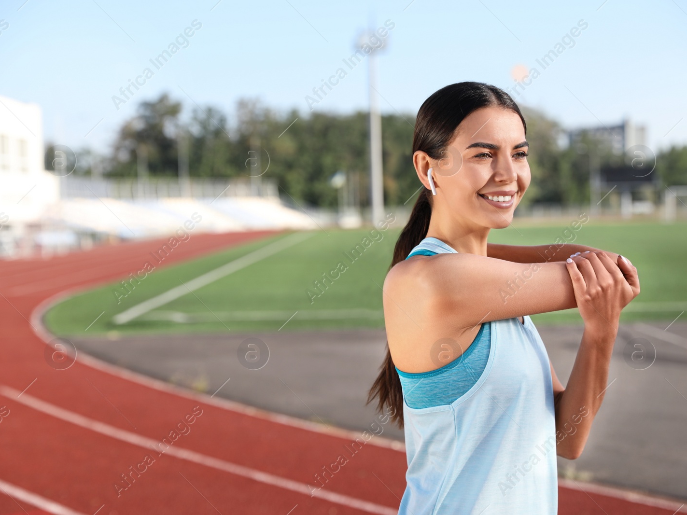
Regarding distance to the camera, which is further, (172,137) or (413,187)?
(172,137)

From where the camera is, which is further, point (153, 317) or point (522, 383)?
point (153, 317)

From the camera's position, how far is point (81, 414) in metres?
6.69

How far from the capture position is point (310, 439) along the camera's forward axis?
5847 millimetres

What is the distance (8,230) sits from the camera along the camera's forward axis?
2792cm

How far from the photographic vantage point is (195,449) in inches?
222

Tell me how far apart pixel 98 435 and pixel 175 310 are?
740cm

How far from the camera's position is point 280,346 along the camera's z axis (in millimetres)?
9698

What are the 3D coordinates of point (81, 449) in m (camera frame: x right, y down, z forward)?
(-2.37, 1.74, 5.76)

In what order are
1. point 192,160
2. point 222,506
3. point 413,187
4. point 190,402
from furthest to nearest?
point 192,160 > point 413,187 > point 190,402 > point 222,506

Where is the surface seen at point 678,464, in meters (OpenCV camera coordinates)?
(2.68, 1.65, 5.04)

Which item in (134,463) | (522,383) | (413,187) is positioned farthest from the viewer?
(413,187)

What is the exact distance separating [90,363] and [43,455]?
3328 millimetres

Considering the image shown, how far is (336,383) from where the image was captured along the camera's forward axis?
7673 mm

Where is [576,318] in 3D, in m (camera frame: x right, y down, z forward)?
(4.27, 1.12, 11.56)

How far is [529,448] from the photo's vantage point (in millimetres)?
1237

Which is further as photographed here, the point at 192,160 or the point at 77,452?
the point at 192,160

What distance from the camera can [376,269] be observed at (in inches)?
893

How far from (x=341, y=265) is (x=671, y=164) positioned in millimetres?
60966

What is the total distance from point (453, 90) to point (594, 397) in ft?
2.31

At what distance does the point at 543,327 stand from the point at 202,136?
61433 mm

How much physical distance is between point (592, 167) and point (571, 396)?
7136 cm

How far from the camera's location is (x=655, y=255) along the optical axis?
2237 cm
